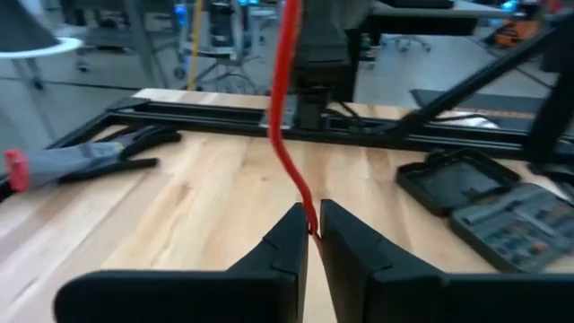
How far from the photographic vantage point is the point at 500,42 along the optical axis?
413.9 centimetres

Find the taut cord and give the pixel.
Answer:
[278, 100]

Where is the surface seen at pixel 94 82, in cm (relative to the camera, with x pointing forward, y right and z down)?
(296.9, -200.9, -85.0)

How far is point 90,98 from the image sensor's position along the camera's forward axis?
264.3cm

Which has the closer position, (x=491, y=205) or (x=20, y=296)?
(x=20, y=296)

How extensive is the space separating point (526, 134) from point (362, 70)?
3.076 metres

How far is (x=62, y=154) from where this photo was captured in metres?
0.392

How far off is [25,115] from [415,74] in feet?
12.102

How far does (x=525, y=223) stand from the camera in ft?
1.055

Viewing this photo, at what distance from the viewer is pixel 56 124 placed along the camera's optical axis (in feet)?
7.249

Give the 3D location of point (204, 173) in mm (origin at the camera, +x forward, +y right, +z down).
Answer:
(420, -123, 13)

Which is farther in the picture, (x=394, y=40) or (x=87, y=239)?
(x=394, y=40)

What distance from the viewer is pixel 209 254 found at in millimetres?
304

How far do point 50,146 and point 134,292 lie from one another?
0.523 m

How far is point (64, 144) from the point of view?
440mm

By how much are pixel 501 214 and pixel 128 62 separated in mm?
4155

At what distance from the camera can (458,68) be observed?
346.5cm
